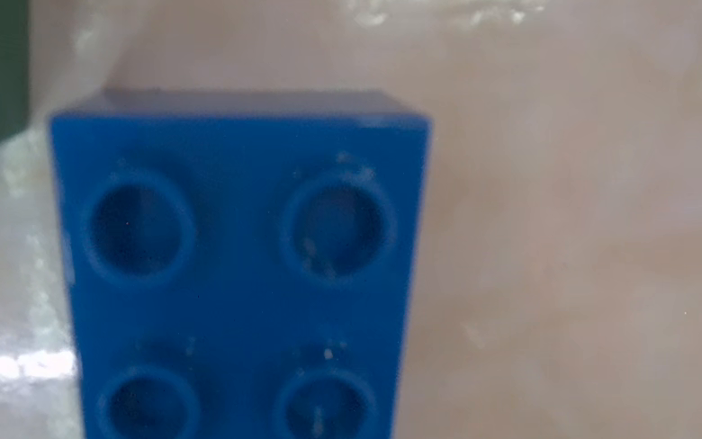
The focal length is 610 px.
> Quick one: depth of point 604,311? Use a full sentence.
The camera is separated from point 604,311 by 84 mm.
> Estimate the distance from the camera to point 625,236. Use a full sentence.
The distance from the camera to point 625,236 comes out to 82 mm.
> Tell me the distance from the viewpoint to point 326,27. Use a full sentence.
The distance from the camera to point 326,27 is 69 mm.
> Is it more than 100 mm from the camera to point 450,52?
no
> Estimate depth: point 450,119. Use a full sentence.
The camera is separated from point 450,119 by 74 mm.
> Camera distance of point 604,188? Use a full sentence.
Along the camera's viewing axis, point 604,188 is 80 mm out.
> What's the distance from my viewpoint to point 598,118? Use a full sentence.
The distance from the camera to point 598,118 is 77 mm.
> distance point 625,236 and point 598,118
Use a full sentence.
Measured point to point, point 625,236 and point 598,118 are 14 mm apart.
